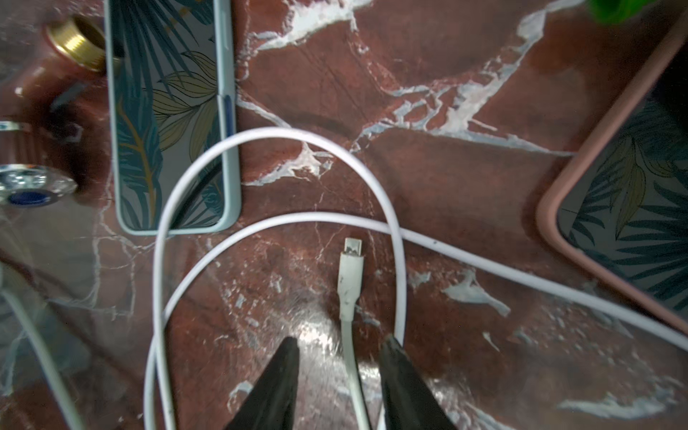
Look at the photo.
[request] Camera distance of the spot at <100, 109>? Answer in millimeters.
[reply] The spot at <100, 109> sits about 152 mm away.
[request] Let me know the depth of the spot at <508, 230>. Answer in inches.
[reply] It's 3.9 in away.
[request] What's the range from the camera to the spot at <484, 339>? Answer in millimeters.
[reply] Depth: 102 mm.
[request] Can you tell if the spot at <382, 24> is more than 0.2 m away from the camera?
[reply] nope
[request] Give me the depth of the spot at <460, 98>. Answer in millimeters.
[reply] Estimated at 104 mm.
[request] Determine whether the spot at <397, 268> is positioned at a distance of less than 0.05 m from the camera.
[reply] nope
